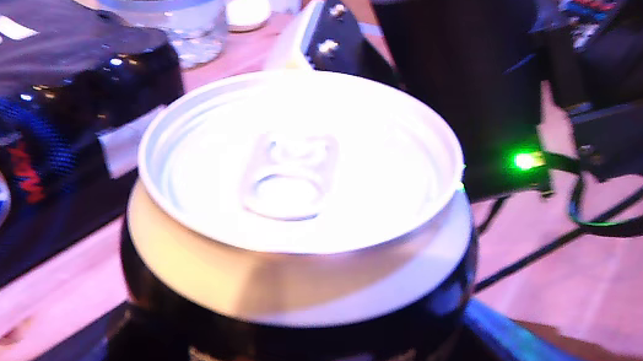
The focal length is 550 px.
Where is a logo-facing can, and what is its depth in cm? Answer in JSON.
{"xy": [297, 235], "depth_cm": 8.0}
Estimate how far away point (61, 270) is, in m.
0.392
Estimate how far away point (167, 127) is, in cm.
9.9
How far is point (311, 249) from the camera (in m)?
0.074
